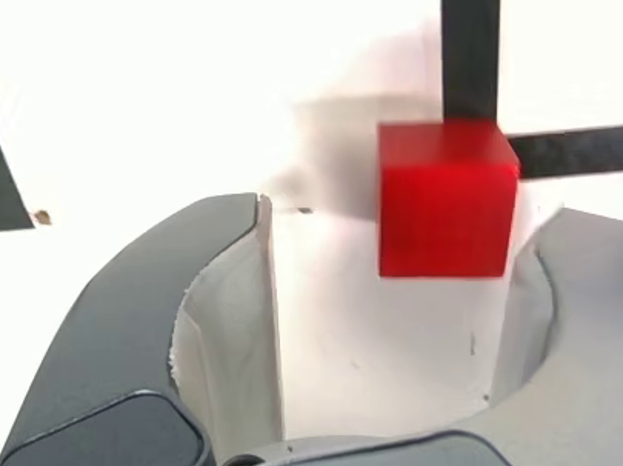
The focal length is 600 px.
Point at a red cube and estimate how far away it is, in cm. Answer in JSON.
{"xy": [448, 176], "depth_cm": 17.6}
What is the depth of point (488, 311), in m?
0.248
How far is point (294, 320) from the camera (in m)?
0.264
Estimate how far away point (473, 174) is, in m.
0.175
